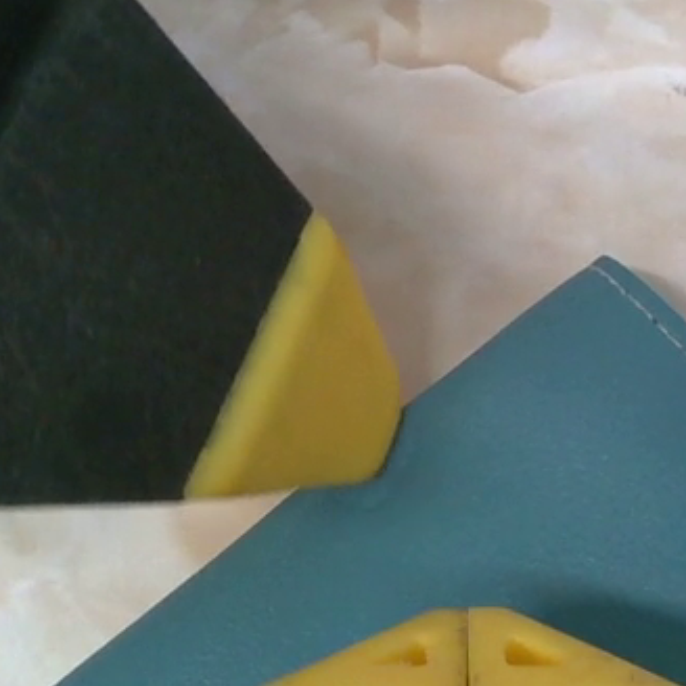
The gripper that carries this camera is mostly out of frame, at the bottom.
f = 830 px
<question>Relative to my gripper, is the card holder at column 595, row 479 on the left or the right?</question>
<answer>Right.</answer>
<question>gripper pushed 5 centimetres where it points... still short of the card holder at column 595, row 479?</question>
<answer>Nope.</answer>
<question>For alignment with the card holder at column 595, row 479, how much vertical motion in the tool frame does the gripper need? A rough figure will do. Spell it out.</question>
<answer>Up: one centimetre.</answer>
